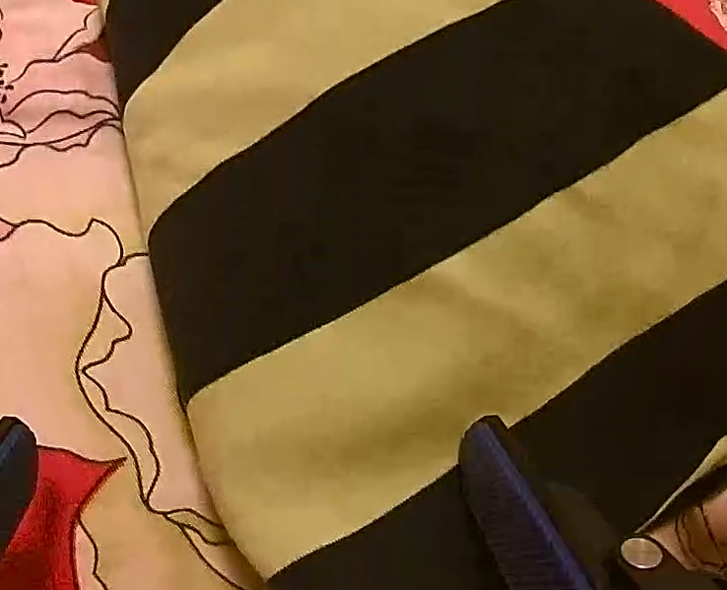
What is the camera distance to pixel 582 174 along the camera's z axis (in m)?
0.123

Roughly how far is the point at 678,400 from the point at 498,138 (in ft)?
0.236

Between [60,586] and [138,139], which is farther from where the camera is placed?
[138,139]

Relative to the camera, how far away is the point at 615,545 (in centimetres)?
7.9

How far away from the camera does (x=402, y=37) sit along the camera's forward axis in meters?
0.127

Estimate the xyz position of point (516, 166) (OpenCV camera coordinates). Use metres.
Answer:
(0.033, -0.026, 0.123)

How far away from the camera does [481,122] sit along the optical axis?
0.407 feet

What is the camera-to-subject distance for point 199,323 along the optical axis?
135 millimetres

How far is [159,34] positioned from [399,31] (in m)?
0.065

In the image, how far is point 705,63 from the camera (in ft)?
0.424

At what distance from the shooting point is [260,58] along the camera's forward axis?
133 millimetres

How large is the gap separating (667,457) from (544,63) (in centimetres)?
9.2

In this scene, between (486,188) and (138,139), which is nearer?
(486,188)

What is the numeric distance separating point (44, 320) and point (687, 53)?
177mm

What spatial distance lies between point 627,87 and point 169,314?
121 mm

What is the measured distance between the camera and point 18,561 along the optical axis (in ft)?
0.371

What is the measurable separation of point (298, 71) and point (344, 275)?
4.8 centimetres

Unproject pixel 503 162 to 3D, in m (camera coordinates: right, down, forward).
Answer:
(0.030, -0.027, 0.123)

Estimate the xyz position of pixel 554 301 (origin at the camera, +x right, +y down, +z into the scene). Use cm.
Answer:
(4.0, 0.2, 12.3)

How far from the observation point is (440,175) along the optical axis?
124 mm
